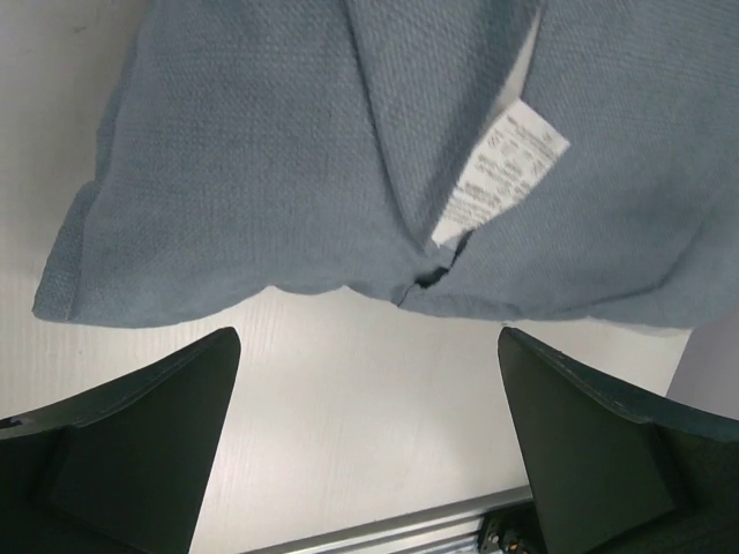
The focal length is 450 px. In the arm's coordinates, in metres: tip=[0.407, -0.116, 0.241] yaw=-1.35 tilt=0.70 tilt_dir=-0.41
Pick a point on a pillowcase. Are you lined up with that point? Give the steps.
Pillowcase: pixel (266, 162)
Going straight down, the gripper lands at: (285, 260)
Gap right in the picture: about -0.010 m
Gap up in the picture: about 0.050 m
Picture right, in the arm's axes = (cos(yaw), sin(yaw)) = (cos(-1.35), sin(-1.35)) = (0.219, -0.976)
Picture up, in the arm's axes = (-sin(yaw), cos(yaw)) = (0.976, 0.219)
Move = gap right * picture right + gap up * picture up = -0.010 * (0.219, -0.976) + 0.050 * (0.976, 0.219) = (0.047, 0.021) m
Goal = tip + move = (0.407, -0.116) + (0.047, 0.021) = (0.454, -0.095) m
Distance to move = sqrt(0.047^2 + 0.021^2) = 0.051 m
Lined up (within 0.02 m)? 0.051 >= 0.02, so no
